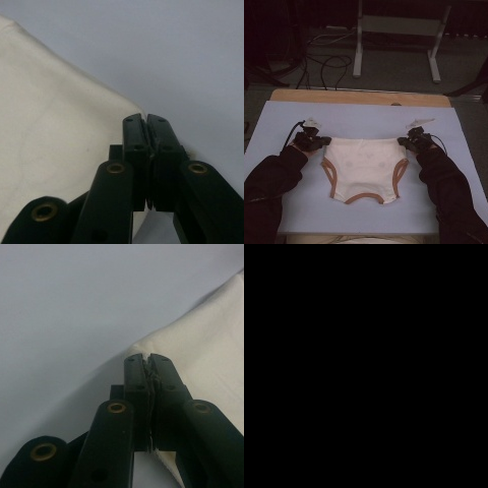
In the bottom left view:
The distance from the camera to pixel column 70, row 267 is 0.18 meters.
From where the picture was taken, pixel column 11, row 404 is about 0.12 meters away.
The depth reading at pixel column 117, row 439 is 0.06 meters.
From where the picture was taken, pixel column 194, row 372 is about 0.13 meters away.
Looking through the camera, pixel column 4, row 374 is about 0.13 meters away.
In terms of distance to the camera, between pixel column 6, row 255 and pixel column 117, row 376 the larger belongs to pixel column 6, row 255.
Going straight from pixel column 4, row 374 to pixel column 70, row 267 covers 0.10 meters.
